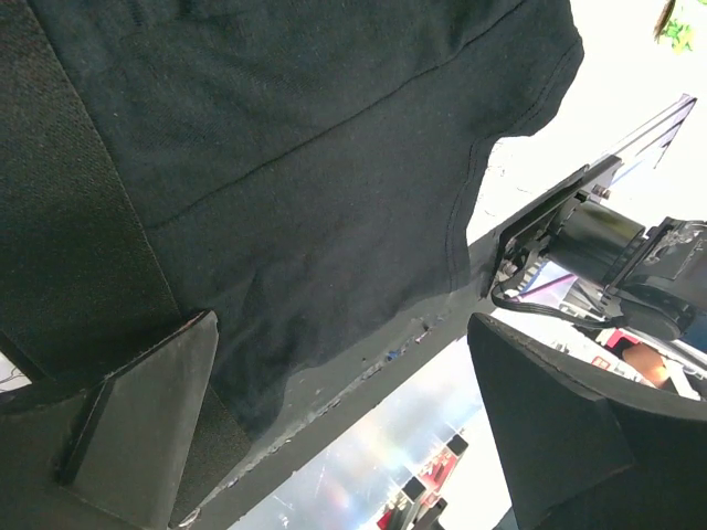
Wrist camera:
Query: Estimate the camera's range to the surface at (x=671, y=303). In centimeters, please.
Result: 30.0 cm
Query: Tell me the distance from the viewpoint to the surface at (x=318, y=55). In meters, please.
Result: 0.114 m
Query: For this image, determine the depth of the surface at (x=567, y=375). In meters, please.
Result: 0.089 m
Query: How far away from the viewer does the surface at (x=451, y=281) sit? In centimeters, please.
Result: 26.5 cm
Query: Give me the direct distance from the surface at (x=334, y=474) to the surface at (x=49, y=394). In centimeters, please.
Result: 32.3 cm
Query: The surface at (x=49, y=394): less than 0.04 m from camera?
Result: No
